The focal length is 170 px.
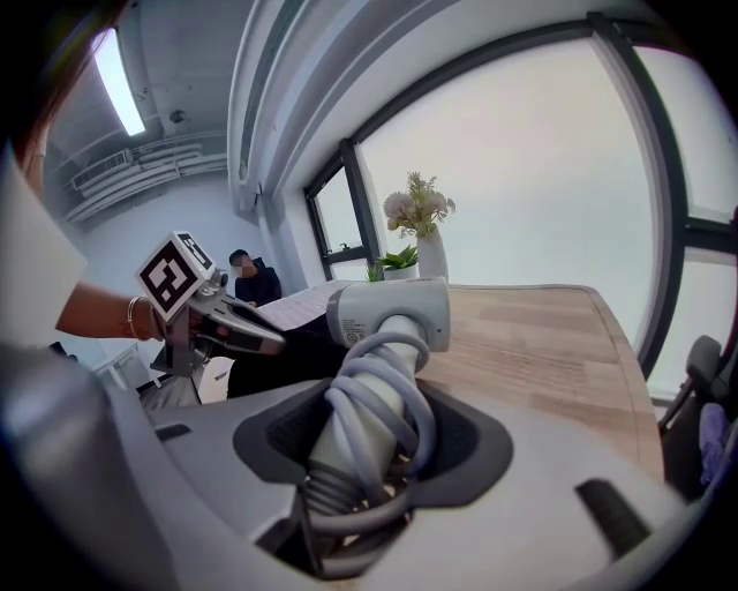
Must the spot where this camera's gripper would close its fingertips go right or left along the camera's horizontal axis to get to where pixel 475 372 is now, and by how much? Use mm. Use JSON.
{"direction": "right", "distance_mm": 146}

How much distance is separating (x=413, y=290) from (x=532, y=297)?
1.352ft

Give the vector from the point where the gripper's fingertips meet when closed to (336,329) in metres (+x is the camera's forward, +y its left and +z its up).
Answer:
(0.037, 0.024, 0.024)

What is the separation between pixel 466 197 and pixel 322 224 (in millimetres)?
1598

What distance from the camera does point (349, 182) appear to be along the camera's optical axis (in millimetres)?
1208

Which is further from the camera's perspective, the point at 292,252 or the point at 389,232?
the point at 292,252

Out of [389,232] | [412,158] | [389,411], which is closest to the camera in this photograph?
[389,411]

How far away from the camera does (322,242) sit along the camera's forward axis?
1984 mm

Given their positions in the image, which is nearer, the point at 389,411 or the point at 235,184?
the point at 389,411

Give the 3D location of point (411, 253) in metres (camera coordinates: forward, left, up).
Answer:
(0.518, -0.117, 0.129)

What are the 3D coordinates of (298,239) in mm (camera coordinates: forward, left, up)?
(1868, 859, 644)

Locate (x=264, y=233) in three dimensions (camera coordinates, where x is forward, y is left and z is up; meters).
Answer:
(2.179, 1.539, 0.879)

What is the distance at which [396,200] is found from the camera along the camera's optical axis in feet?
1.227

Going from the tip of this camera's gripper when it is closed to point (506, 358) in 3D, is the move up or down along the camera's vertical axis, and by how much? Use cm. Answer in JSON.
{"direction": "down", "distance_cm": 3.7}

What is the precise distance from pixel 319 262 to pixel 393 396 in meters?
2.133

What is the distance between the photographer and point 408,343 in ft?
0.319

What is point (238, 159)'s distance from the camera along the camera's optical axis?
3.566ft

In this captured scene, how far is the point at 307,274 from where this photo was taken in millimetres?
1980

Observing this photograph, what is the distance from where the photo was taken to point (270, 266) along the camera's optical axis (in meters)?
2.300

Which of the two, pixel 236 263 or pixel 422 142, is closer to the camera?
pixel 422 142

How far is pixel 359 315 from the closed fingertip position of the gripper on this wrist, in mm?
48

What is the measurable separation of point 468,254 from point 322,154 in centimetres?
139.3

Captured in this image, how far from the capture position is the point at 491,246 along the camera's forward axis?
75.6 cm

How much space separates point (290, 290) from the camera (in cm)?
247.1

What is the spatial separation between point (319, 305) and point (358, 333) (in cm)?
60.6

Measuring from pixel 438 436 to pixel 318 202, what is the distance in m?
2.161

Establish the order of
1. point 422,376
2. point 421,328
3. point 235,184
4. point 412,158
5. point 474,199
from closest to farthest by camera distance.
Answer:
point 421,328 → point 422,376 → point 474,199 → point 412,158 → point 235,184
